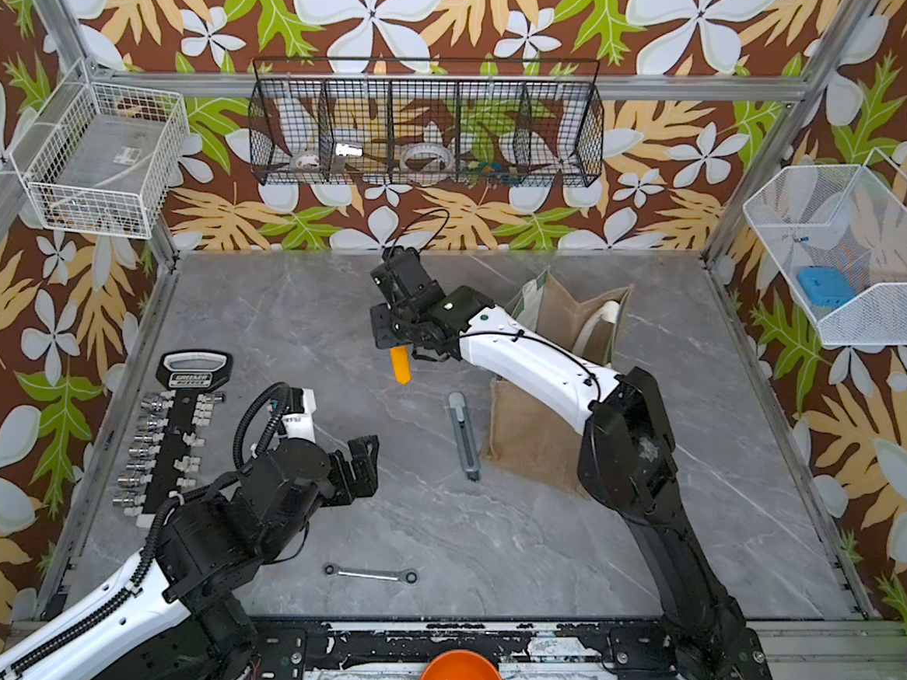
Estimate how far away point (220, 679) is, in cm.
65.3
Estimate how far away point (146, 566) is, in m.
0.495
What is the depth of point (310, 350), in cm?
107.1
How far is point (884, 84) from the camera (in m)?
0.815
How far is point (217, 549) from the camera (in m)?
0.514
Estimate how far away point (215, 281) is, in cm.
118.5
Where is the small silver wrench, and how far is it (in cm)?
(407, 576), 82.1 cm
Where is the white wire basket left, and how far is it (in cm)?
(99, 158), 86.1 cm
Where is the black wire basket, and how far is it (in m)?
(470, 123), 0.982 m
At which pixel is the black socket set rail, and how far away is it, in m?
(161, 451), 0.933 m
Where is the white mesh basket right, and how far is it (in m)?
(870, 262), 0.831 m
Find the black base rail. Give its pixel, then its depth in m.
(334, 653), 0.762 m
